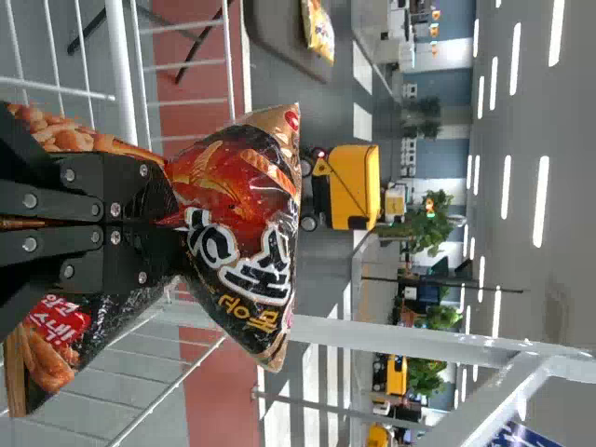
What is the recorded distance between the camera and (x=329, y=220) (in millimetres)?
3369

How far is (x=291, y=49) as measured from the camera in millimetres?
1128

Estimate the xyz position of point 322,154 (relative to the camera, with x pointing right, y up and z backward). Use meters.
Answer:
(0.181, 0.596, -3.253)

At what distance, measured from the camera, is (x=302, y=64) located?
1.22 m

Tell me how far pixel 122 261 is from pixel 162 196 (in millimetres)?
37

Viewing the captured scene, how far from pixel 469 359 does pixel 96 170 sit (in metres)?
0.28

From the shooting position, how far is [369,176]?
10.339ft

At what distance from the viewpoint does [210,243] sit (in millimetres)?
173

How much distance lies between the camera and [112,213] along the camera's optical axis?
0.435ft

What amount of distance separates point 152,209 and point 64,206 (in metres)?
0.04

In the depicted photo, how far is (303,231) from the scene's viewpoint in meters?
3.72

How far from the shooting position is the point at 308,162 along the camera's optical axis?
3.29m

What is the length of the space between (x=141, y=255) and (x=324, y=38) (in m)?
1.30

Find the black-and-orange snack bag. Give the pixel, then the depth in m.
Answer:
(237, 209), 0.175 m

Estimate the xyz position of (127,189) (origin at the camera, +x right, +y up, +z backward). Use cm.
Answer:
(-6.7, 1.2, -14.1)
